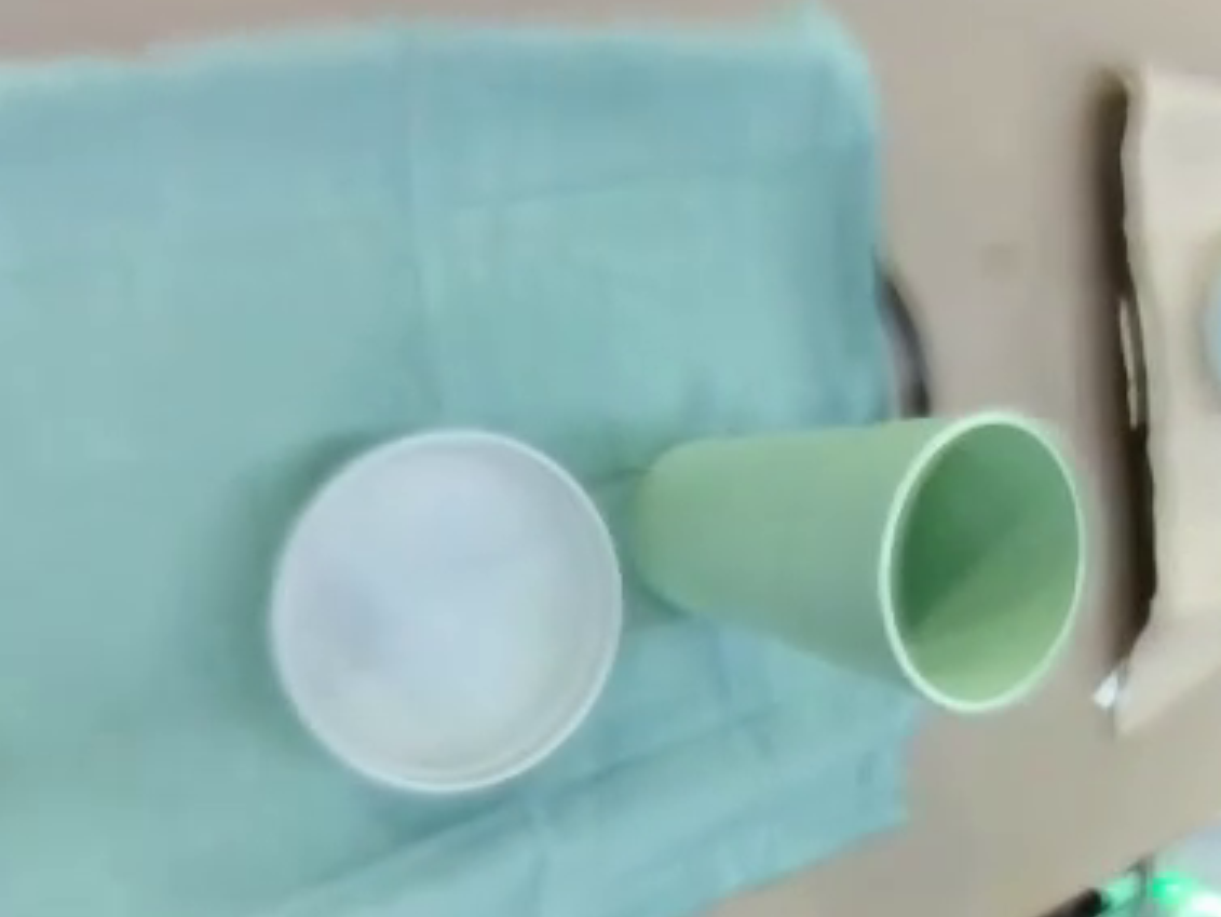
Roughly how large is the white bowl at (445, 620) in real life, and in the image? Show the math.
Actual span ~ 12.3 cm
Edge pixels: (445, 432), (445, 792)
Span in pixels = 792 - 432 = 360 px
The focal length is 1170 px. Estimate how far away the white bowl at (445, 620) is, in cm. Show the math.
Distance from the camera = focal length * actual span / span in pixels = 1170 * 12.3 / 360 = 40.0 cm
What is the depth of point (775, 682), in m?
0.526
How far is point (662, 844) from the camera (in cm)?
50.5
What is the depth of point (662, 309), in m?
0.464
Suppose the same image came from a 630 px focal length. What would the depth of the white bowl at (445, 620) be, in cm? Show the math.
Distance from the camera = focal length * actual span / span in pixels = 630 * 12.3 / 360 = 21.5 cm
